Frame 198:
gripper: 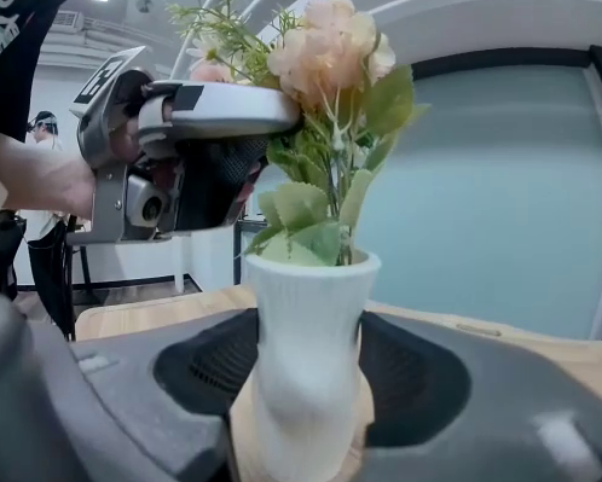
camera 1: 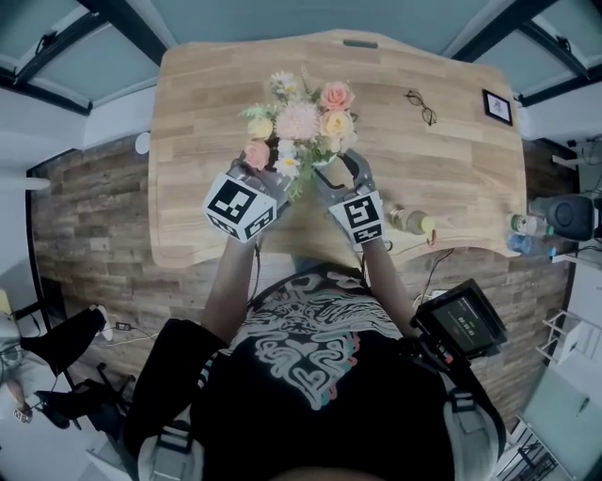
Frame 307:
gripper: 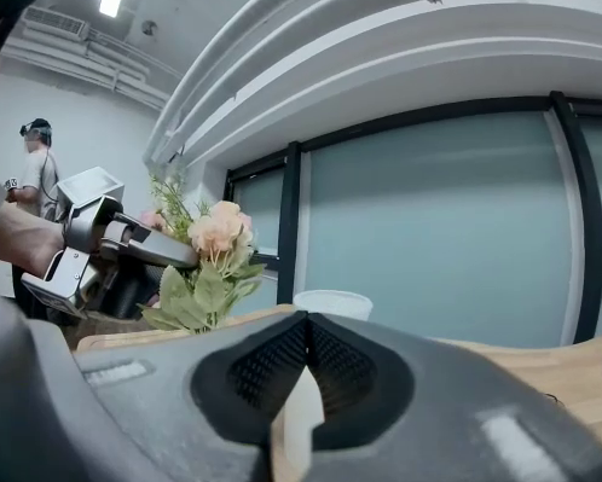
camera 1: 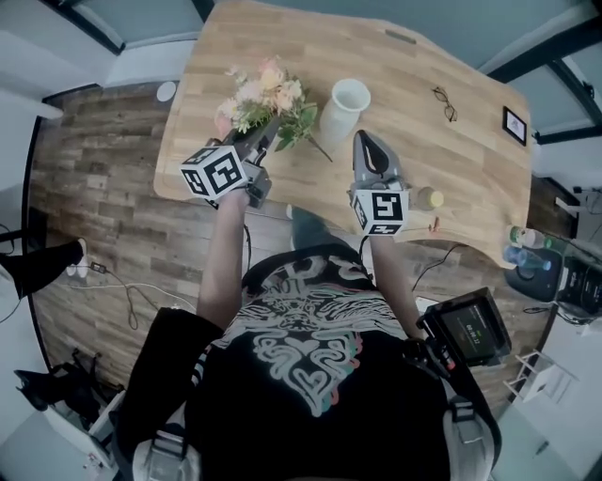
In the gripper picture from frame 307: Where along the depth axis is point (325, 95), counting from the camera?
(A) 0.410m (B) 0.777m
(B)
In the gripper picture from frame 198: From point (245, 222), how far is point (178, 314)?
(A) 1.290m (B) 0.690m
(A)
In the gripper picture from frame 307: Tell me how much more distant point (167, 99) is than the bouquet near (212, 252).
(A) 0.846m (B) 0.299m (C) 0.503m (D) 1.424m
(D)
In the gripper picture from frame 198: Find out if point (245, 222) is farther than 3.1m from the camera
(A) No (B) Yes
(A)
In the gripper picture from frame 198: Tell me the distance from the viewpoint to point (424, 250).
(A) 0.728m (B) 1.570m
(A)
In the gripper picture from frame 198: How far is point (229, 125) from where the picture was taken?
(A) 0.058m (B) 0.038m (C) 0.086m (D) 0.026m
(C)
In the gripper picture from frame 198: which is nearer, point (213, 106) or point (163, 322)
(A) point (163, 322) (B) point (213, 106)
(B)
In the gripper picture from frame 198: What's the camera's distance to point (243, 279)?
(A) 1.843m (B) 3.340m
(A)
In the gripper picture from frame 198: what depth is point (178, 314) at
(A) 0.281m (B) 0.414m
(B)
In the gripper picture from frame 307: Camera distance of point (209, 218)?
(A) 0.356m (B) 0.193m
(B)
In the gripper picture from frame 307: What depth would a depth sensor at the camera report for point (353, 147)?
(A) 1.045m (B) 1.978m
(A)
